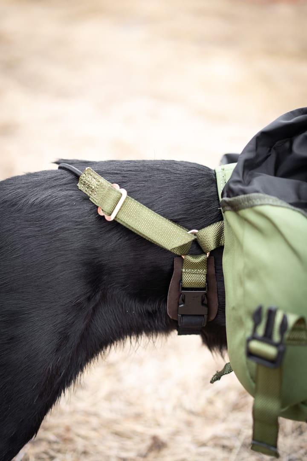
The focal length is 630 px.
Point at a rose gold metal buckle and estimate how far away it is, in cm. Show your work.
Position in the image: (117, 206)
Opposite edges: (105, 219), (123, 189)
Size in pixels = √((123 - 105)² + (219 - 189)²) = 35 px
True size ≈ 3.4 cm
Depth = focal length × true size / size in pixels = 630 × 3.4 / 35 = 61.2 cm
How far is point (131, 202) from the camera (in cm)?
62.3
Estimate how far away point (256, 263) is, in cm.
56.4
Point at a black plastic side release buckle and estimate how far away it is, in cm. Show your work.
Position in the image: (267, 338)
Opposite edges: (267, 366), (269, 307)
Size in pixels = √((269 - 267)² + (366 - 307)²) = 59 px
True size ≈ 5.0 cm
Depth = focal length × true size / size in pixels = 630 × 5.0 / 59 = 53.4 cm
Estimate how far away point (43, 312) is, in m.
0.61
